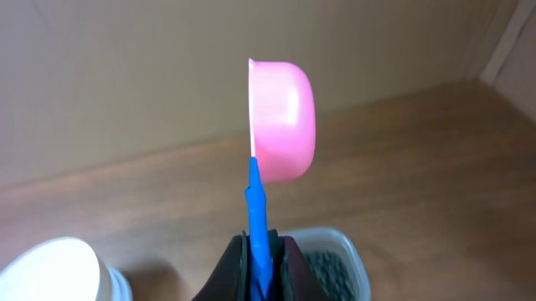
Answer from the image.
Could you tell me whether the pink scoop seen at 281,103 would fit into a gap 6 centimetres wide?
yes
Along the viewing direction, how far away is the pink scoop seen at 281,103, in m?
0.127 metres
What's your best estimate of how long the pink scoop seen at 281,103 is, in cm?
6.0 centimetres
